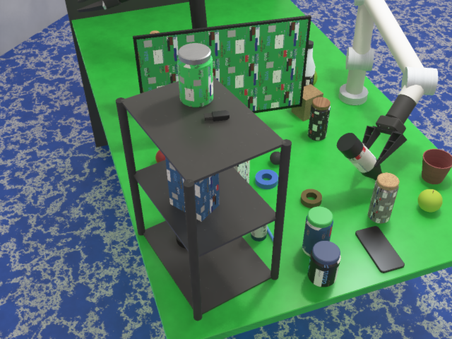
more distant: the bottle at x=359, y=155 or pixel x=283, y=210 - the bottle at x=359, y=155
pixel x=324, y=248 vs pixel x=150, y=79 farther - pixel x=150, y=79
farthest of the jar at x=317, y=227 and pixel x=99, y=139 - pixel x=99, y=139
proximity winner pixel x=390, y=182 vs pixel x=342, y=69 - pixel x=390, y=182
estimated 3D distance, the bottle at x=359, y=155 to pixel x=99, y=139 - 1.8 meters
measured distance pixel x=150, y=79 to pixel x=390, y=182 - 0.7 meters
